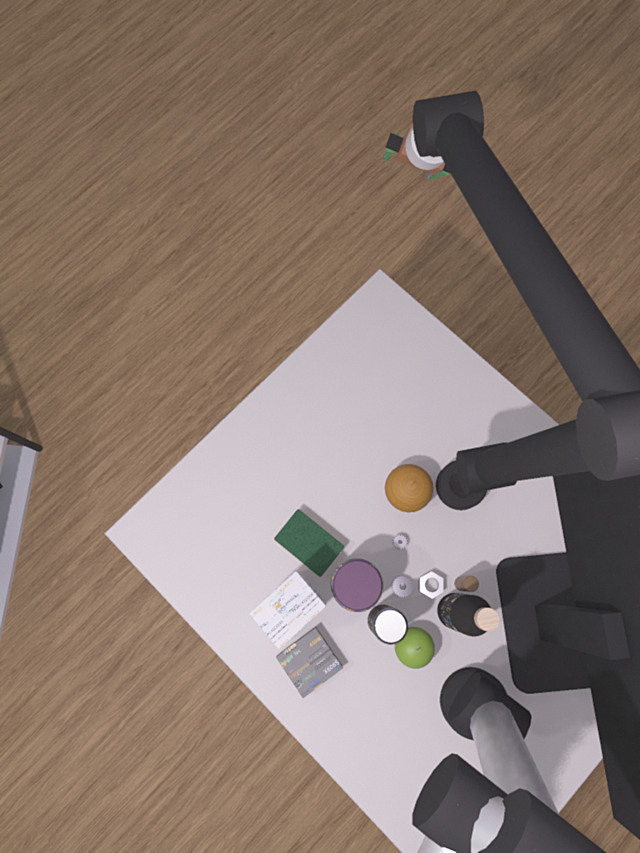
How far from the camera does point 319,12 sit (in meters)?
2.120

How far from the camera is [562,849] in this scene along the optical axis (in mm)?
551

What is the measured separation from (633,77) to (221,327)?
5.096 feet

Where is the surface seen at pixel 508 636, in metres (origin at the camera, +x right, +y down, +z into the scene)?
(0.315, 0.349, 1.062)

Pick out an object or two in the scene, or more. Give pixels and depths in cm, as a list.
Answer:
- gear (407, 589): 108.1 cm
- can (387, 624): 94.9 cm

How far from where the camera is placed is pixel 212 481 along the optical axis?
113.7 cm

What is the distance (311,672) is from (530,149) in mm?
1723

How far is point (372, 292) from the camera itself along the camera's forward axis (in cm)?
121.9

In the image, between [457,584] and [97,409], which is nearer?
[457,584]

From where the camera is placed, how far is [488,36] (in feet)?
6.860

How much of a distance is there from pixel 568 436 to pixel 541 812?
1.106 ft

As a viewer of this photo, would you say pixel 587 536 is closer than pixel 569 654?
Yes

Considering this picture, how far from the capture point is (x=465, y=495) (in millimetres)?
1056

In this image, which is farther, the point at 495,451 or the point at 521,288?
the point at 495,451

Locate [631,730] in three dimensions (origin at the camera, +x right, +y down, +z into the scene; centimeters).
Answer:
(39.9, 39.0, 81.6)

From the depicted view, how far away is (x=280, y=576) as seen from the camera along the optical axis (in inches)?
43.20

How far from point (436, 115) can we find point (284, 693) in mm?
886

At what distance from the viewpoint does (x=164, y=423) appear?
179.7 centimetres
